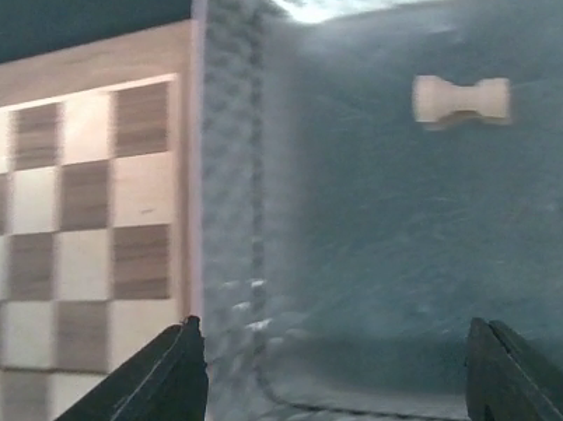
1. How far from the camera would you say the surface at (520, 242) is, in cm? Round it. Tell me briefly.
From where the picture was taken, the surface at (520, 242) is about 18cm away.
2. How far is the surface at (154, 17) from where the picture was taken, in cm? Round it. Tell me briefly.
Along the camera's viewing axis, the surface at (154, 17) is 26cm out.
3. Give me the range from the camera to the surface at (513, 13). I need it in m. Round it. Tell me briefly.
In this image, the depth of the surface at (513, 13) is roughly 0.19m.
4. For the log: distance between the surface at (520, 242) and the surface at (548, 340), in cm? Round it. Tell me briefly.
The estimated distance from the surface at (548, 340) to the surface at (520, 242) is 3cm.
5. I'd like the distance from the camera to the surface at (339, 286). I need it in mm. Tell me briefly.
The camera sees the surface at (339, 286) at a depth of 211mm.
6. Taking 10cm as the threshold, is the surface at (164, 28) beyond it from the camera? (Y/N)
Y
